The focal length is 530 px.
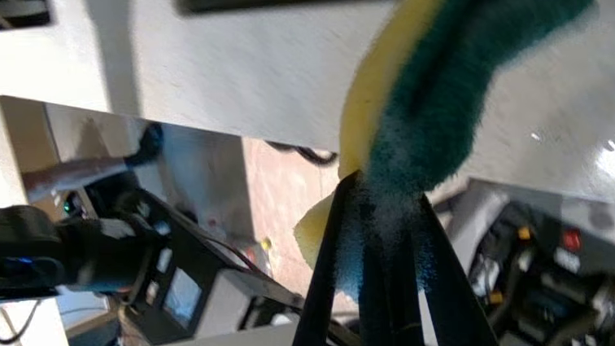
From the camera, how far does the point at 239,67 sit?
43.1cm

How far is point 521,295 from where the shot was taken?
3.218 feet

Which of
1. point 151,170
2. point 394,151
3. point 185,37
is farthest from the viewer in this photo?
point 151,170

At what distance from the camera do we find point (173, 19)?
48.0cm

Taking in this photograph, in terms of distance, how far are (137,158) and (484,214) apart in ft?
5.80

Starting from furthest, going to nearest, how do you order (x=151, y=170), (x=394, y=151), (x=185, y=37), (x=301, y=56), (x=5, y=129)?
(x=151, y=170)
(x=5, y=129)
(x=185, y=37)
(x=301, y=56)
(x=394, y=151)

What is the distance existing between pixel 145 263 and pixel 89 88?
221 millimetres

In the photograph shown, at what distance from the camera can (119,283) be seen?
0.62 metres

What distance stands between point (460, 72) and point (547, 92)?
0.18m

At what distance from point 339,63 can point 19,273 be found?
1.286 feet

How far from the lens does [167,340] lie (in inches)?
23.72

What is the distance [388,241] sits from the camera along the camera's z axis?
10.4cm

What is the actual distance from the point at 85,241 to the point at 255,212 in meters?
1.40

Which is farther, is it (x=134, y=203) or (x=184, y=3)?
(x=134, y=203)

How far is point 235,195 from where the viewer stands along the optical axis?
2048 mm

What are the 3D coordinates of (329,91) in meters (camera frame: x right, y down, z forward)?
(0.016, -0.056, 0.364)

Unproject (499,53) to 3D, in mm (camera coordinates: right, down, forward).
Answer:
(41, -25, 110)

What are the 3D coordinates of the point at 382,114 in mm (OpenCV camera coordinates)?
(15, -12, 105)

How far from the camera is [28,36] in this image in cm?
75.4

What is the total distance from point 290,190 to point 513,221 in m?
0.94

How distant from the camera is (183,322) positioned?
0.59 meters

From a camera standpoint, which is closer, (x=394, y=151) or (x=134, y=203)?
(x=394, y=151)

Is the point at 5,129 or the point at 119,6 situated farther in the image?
the point at 5,129
